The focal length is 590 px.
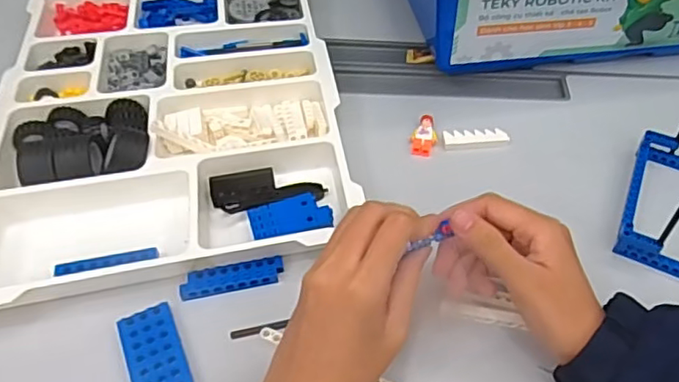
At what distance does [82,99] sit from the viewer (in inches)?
21.08

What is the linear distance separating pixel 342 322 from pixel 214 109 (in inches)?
11.31

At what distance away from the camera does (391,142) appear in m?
0.52

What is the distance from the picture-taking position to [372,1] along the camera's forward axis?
67.3 cm

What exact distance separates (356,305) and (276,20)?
0.39 meters

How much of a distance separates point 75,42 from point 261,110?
0.19 meters

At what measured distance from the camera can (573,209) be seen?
45.5 cm

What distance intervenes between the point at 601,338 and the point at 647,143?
230 millimetres

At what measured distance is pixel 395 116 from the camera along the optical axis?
0.54 meters

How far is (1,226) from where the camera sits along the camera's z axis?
0.47 meters

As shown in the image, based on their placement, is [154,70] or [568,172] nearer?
[568,172]

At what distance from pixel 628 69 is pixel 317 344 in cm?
45.5

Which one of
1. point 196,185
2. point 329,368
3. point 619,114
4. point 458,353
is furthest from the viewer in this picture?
point 619,114

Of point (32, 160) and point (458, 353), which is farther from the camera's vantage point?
point (32, 160)

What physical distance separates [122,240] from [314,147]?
0.15 m

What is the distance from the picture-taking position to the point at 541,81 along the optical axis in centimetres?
57.0

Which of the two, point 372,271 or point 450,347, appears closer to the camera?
point 372,271

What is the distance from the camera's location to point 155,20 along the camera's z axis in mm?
639

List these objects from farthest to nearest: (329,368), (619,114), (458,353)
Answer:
(619,114) > (458,353) > (329,368)

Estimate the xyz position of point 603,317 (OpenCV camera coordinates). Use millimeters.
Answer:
(156, 75, 329)

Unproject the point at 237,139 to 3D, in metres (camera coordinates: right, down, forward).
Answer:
(-0.081, -0.044, 0.520)

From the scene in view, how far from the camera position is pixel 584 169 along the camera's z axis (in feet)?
1.57

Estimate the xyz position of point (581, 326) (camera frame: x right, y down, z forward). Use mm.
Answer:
(141, 80, 327)
